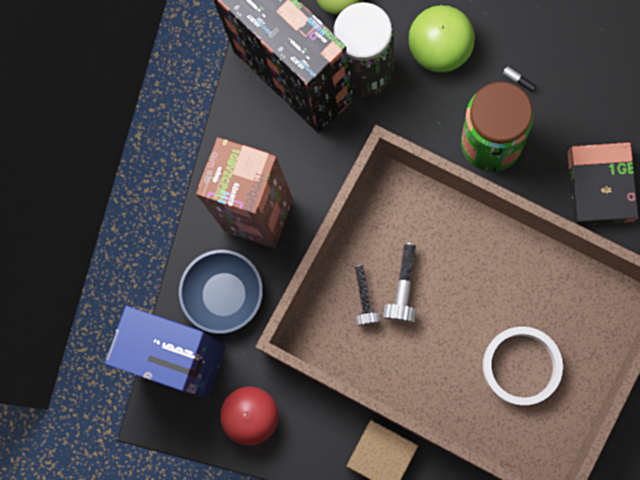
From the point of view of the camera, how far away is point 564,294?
1.389 metres

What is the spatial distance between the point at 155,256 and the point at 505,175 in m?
0.915

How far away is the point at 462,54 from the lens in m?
1.399

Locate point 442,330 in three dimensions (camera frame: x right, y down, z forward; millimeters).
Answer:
(149, 110, 1390)

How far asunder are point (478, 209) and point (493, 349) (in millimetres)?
177

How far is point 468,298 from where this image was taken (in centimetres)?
139.6

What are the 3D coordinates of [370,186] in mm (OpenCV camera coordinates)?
(63, -67, 1429)

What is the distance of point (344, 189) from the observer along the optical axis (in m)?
1.357

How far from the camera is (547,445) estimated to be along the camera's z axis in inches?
53.43

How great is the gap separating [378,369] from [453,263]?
0.522 ft

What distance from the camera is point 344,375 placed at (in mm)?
1388

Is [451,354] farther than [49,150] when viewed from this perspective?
No

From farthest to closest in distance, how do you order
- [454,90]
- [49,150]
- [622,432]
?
[49,150] > [454,90] > [622,432]

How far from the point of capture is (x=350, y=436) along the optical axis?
137.7 cm

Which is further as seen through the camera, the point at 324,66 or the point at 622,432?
the point at 622,432

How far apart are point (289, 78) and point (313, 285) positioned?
10.34 inches

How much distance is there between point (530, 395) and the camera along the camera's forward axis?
1.369 m

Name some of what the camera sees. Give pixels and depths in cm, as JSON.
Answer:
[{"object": "bolt", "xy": [403, 290], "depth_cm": 137.6}, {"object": "jar", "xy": [367, 47], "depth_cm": 131.2}]
